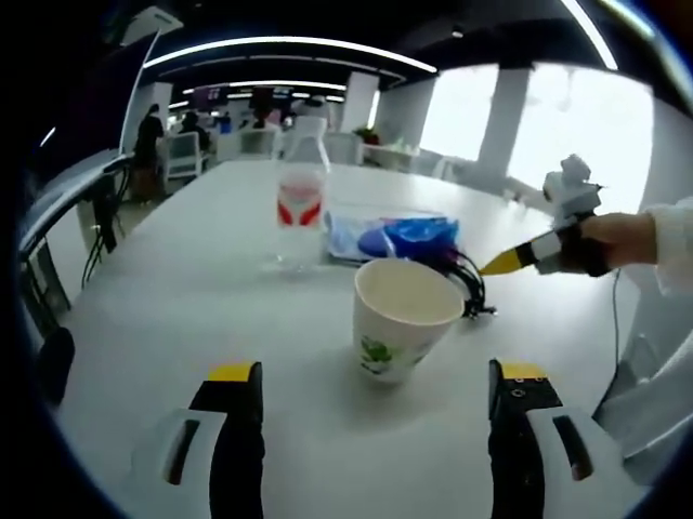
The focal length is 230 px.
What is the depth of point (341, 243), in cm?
32.2
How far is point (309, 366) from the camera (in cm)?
17.1
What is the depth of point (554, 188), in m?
0.198
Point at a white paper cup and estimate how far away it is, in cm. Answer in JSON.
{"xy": [407, 305], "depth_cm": 18.5}
